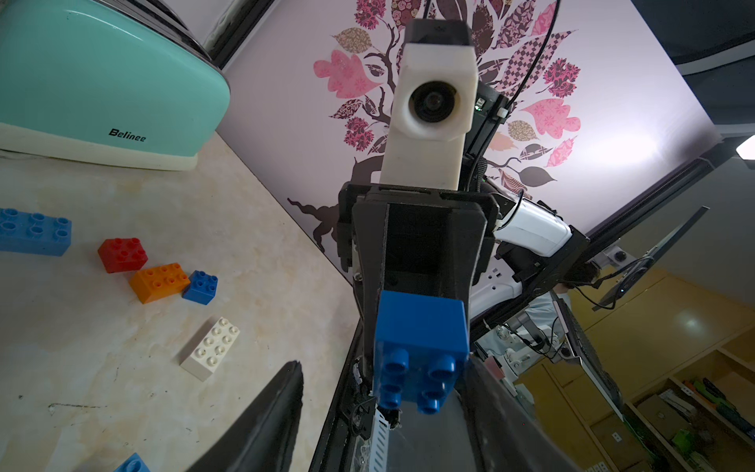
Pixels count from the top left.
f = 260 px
Q1. Is it left or right that the orange brick at pixel x=158, y=282 needs to move in order to be horizontally centred in the image?
A1. Right

Q2. Moving left or right — which one takes the gripper away from the dark blue brick at pixel x=200, y=290?
A2. Right

